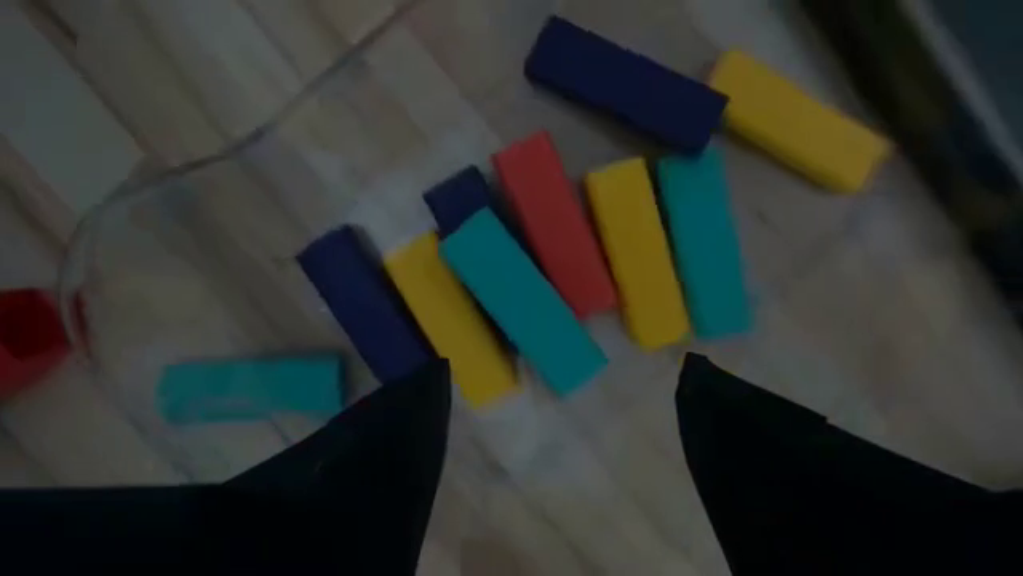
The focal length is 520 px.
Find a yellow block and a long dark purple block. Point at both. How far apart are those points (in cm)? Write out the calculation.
Yellow block: at (822, 143), depth ≈ 20.0 cm
Long dark purple block: at (581, 64), depth ≈ 19.3 cm
Difference across the image ≈ 9.8 cm
Depth difference = 20.0 - 19.3 = 0.7 cm
Total distance = √(difference across the image² + depth difference²) = √(9.8² + 0.7²) = 9.8 cm
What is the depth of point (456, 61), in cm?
21.5
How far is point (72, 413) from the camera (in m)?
0.24
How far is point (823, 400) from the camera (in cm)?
23.5
